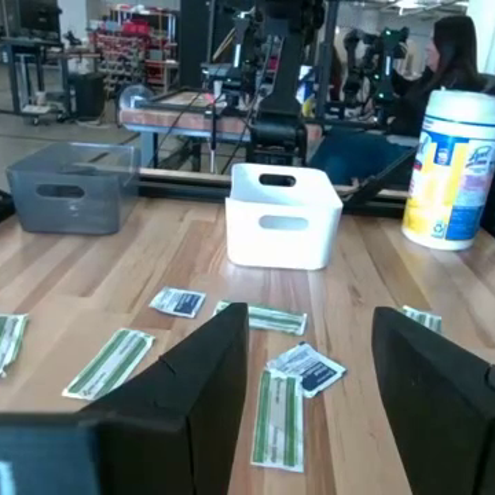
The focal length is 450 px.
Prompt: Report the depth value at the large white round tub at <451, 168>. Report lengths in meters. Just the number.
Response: 0.593

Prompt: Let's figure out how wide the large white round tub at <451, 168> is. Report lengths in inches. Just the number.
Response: 4.1

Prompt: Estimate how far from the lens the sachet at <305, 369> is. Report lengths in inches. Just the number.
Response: 14.6

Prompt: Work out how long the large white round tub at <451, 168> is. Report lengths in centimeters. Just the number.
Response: 21.4

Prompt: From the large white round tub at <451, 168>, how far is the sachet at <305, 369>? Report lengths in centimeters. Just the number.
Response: 36.9

